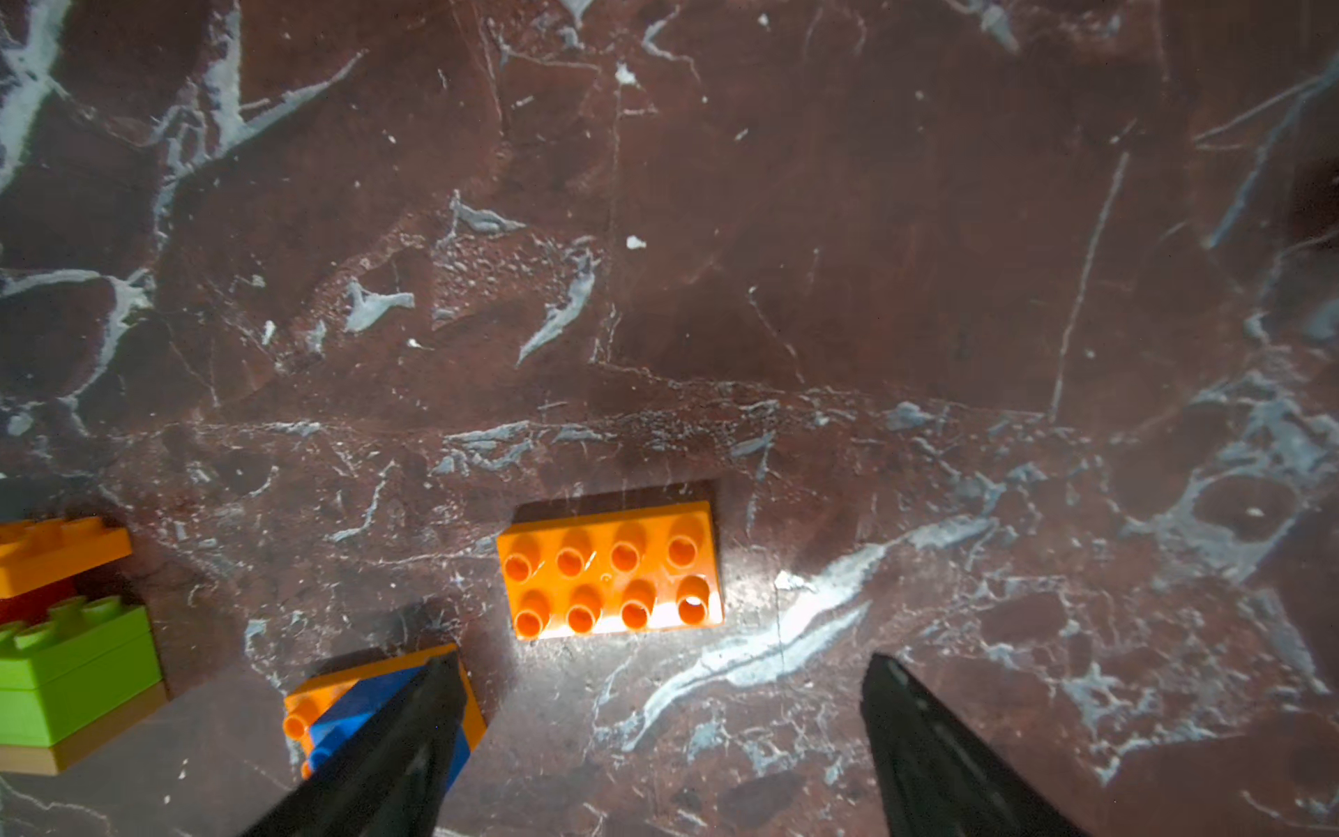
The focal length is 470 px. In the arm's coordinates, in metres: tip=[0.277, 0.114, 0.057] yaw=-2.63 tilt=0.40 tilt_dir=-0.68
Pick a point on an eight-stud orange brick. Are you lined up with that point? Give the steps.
Eight-stud orange brick: pixel (611, 569)
Going straight down, the gripper lands at: (681, 593)
Error right in the image ≈ -0.021 m
Error up in the image ≈ 0.004 m
Image right, in the arm's axes = (cos(yaw), sin(yaw)) = (cos(-2.63), sin(-2.63)) = (-0.872, -0.490)
Image up, in the arm's axes = (-sin(yaw), cos(yaw)) = (0.490, -0.872)
Move = error right × image right + error up × image up = -0.021 × (-0.872, -0.490) + 0.004 × (0.490, -0.872) = (0.020, 0.007) m
New position = tip + move = (0.277, 0.114) + (0.020, 0.007) = (0.297, 0.121) m
Length of the move = √(0.020² + 0.007²) = 0.021 m
Lined up (within 0.02 m)? 0.021 ≥ 0.02, so no
